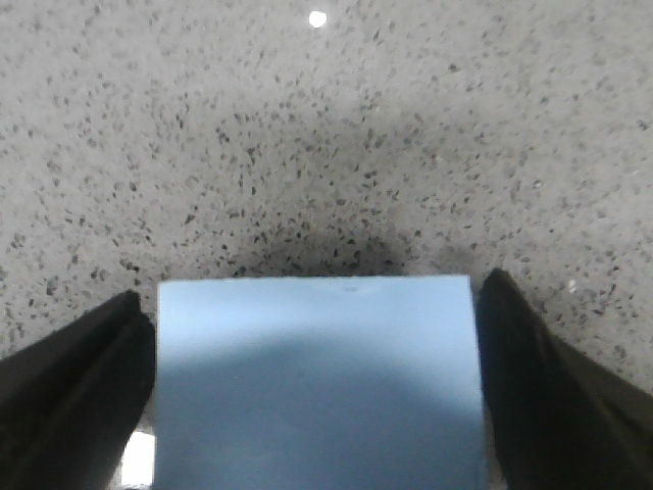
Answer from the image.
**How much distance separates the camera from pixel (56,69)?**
16.4 cm.

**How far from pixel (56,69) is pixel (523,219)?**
15.7 cm.

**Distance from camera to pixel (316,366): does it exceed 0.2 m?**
No.

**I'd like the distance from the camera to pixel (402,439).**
8.8 cm.

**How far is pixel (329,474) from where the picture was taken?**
8.6 cm.

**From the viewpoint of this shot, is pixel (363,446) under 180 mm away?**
Yes.

